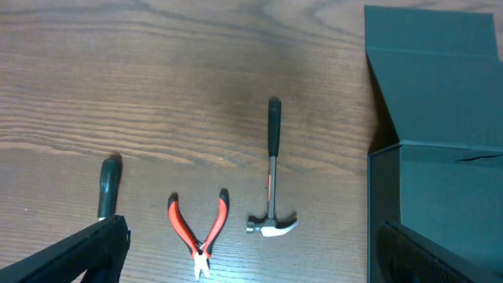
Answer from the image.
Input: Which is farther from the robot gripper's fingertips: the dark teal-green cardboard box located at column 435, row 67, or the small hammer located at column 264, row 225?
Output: dark teal-green cardboard box
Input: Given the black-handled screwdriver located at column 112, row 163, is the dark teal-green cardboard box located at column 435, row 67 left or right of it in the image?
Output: right
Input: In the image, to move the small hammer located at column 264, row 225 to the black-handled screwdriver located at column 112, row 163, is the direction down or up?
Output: up
